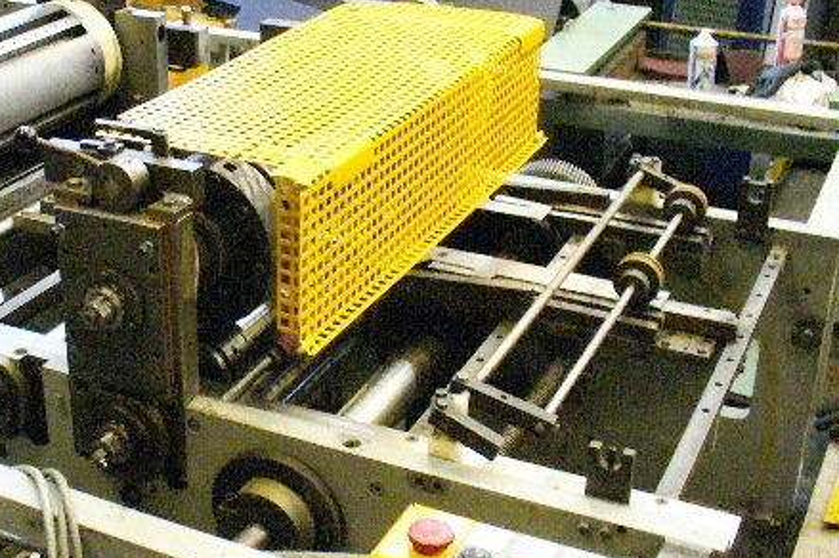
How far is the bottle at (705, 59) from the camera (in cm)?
224.3
